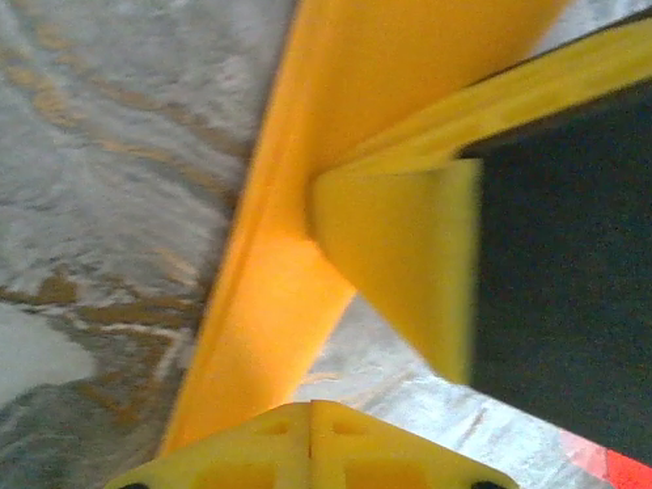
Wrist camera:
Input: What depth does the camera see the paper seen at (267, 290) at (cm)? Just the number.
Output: 9.5
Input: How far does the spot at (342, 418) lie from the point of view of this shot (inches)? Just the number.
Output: 3.2
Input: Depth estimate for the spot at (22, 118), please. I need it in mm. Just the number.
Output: 61
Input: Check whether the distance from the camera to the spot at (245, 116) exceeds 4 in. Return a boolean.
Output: false
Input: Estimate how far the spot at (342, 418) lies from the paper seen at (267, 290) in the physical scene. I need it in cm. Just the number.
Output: 2.7
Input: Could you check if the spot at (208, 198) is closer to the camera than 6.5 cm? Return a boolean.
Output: false
